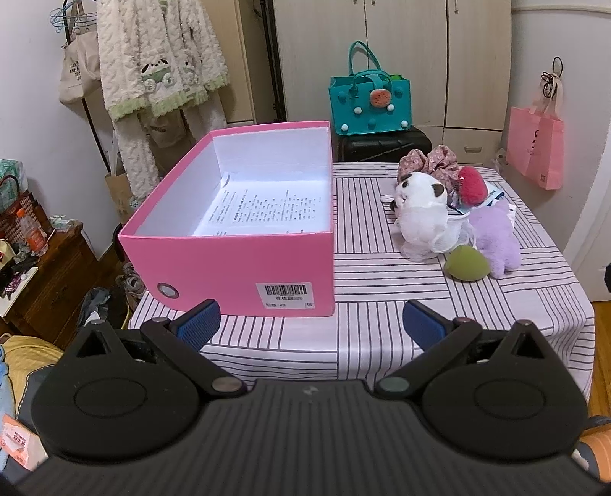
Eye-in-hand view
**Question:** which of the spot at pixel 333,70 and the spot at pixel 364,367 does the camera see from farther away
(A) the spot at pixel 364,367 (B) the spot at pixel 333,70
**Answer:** B

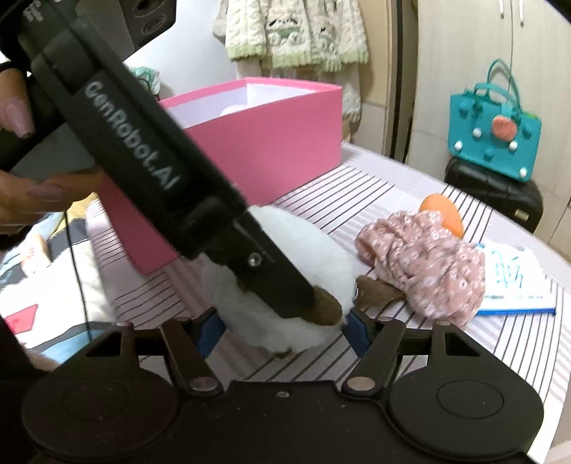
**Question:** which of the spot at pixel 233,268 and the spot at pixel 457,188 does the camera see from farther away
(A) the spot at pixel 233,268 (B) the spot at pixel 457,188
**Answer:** B

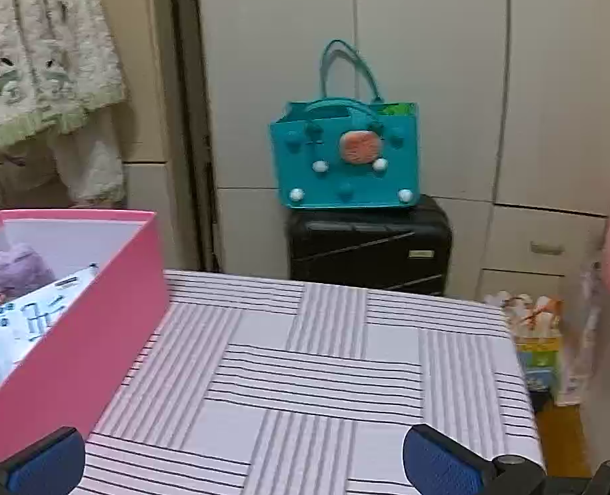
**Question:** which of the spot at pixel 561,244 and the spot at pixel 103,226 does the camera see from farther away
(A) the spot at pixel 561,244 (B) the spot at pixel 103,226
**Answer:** A

